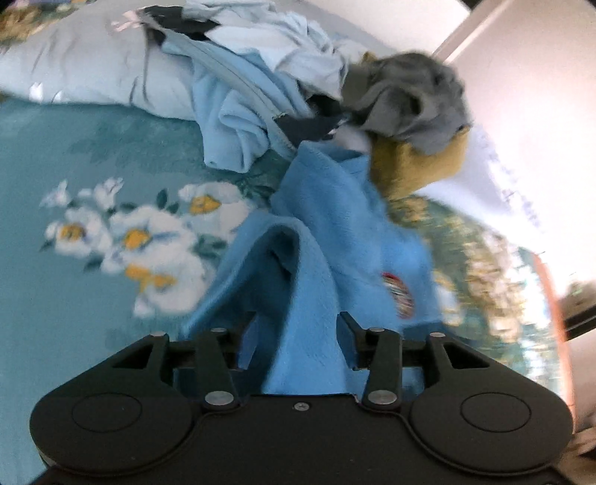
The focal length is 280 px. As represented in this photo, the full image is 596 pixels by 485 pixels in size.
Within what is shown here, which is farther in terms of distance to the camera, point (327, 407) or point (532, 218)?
point (532, 218)

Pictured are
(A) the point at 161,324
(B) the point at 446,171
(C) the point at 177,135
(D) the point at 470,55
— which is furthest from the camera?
(D) the point at 470,55

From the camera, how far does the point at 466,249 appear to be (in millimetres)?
450

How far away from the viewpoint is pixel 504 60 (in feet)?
5.53

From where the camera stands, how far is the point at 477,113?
2.04 m

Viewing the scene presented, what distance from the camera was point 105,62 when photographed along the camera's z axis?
0.662 feet

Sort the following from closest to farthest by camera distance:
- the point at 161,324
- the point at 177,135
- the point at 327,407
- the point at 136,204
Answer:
the point at 327,407 < the point at 161,324 < the point at 136,204 < the point at 177,135

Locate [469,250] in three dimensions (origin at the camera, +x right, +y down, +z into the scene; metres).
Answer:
(0.313, 0.001, 0.455)

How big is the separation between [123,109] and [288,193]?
23.3cm

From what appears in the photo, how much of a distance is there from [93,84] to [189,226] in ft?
0.70

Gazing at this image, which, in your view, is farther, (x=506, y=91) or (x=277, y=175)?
(x=506, y=91)

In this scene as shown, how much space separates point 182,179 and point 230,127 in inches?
2.75

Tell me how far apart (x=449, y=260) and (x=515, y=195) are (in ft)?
1.82

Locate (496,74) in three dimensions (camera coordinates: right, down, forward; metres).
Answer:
(1.884, -1.702, 1.803)

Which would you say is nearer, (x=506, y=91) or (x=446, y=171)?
(x=446, y=171)

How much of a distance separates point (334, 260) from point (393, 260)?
0.09 metres

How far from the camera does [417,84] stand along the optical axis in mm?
313

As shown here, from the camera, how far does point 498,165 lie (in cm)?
73.7

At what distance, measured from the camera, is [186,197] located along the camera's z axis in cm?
24.8

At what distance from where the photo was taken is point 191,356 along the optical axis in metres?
0.09

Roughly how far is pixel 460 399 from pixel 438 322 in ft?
0.86

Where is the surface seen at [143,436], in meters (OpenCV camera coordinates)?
(-0.033, 0.039, 0.041)

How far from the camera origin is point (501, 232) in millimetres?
579
